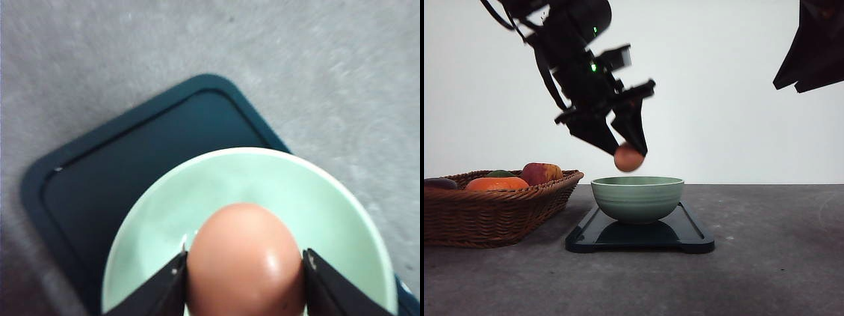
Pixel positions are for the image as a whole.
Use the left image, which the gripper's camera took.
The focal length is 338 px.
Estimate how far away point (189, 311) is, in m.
0.113
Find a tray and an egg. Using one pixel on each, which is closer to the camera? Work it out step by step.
Tray: at (135, 166), depth: about 23.4 cm
Egg: at (246, 279), depth: about 10.3 cm
Depths: 10.3 < 23.4
Answer: egg
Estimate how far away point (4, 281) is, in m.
0.198
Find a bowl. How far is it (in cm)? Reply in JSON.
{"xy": [328, 210], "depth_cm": 19.4}
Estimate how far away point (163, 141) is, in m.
0.243
